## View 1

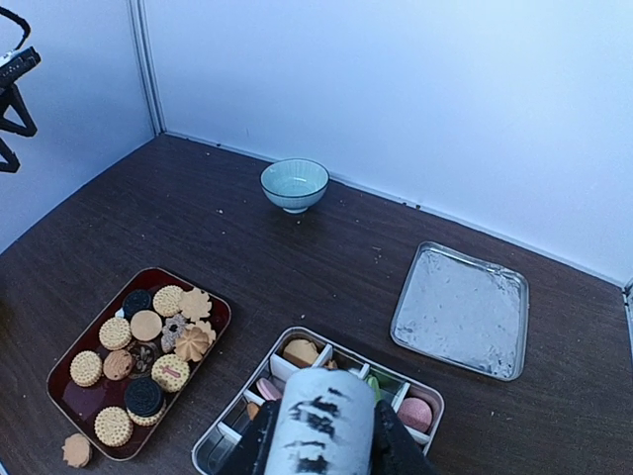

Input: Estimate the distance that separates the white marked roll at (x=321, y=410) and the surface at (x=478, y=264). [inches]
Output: Best guess: 18.9 in.
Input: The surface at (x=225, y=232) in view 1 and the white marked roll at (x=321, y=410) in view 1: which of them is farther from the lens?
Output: The surface at (x=225, y=232) in view 1 lies farther out.
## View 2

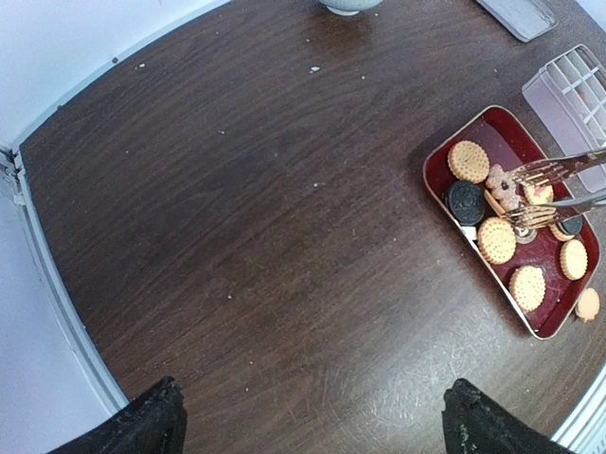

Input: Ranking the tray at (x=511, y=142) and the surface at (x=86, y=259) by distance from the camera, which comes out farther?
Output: I'd go with the tray at (x=511, y=142).
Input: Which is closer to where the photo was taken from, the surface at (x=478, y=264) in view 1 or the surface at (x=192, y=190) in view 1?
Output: The surface at (x=478, y=264) in view 1 is nearer the lens.
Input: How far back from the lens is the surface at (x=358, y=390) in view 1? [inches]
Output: Around 3.0 in.
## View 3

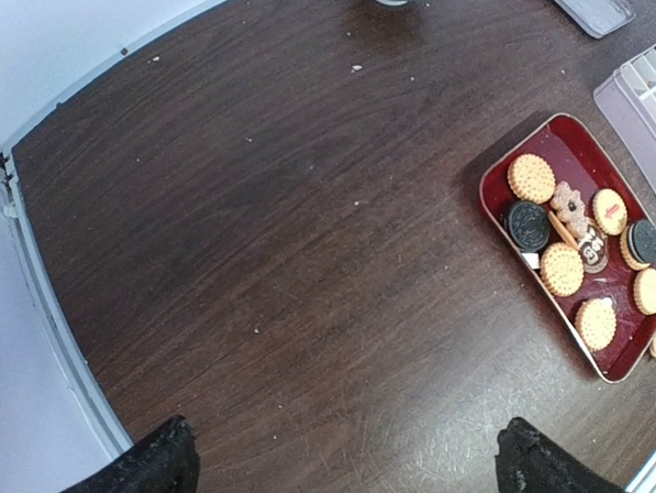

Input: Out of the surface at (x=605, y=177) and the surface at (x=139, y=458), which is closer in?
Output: Should be the surface at (x=139, y=458).
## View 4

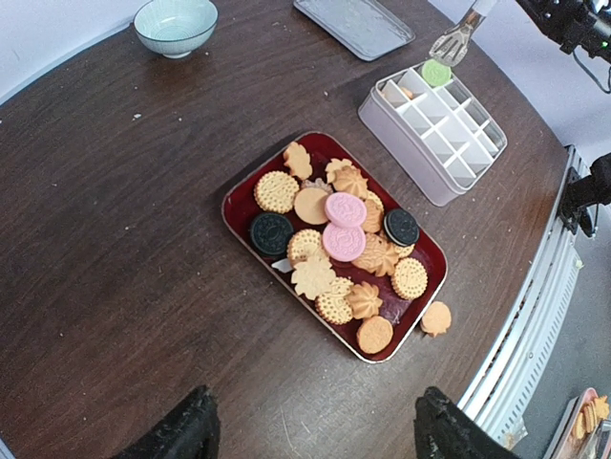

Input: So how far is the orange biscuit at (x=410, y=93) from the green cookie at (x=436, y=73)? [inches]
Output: roughly 2.1 in
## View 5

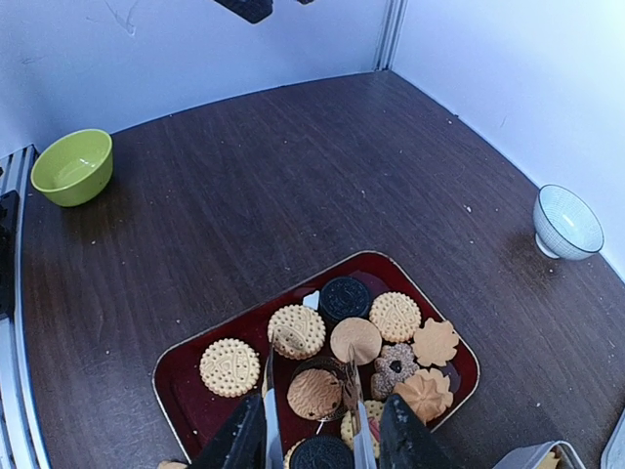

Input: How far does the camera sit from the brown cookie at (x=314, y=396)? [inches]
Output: That's 9.3 in.
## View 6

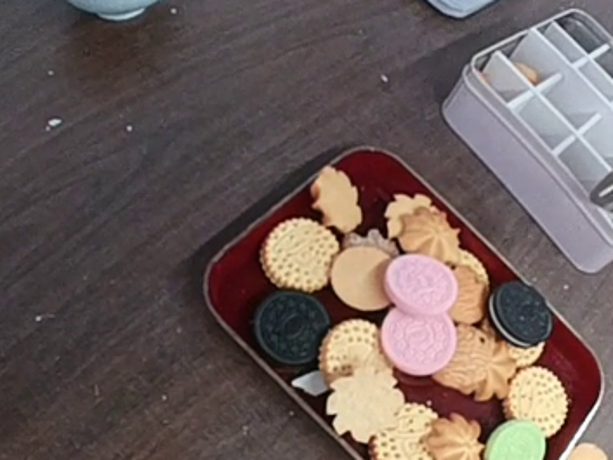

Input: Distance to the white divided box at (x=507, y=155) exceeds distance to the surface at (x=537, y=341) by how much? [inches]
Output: About 2.8 in.
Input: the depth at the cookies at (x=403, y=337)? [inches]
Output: Somewhere near 13.0 in.
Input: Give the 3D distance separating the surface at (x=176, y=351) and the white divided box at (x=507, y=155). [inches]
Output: Just about 10.6 in.
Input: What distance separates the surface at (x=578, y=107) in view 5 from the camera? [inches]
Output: 14.5 in or so.
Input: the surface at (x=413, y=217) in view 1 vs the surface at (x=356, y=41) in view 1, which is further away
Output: the surface at (x=413, y=217) in view 1
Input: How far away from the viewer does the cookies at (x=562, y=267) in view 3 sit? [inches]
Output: Maybe 11.0 in.
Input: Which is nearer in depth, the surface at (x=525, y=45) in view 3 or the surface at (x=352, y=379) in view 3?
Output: The surface at (x=352, y=379) in view 3 is nearer.
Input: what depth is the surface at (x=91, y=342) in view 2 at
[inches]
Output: It's about 10.1 in away.
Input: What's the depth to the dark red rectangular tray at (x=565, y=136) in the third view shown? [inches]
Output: The camera is 12.5 in from the dark red rectangular tray at (x=565, y=136) in the third view shown.
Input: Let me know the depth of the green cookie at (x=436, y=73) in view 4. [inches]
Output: It's 16.0 in away.
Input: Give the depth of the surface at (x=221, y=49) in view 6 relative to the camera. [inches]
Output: Roughly 17.3 in from the viewpoint.
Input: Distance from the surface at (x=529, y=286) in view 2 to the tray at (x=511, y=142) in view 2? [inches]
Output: About 6.7 in apart.
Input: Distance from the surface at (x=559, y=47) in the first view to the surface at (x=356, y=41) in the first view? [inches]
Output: roughly 12.4 in
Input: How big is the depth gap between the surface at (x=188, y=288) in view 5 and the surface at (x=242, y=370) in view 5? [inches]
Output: The surface at (x=188, y=288) in view 5 is farther by 2.1 in.
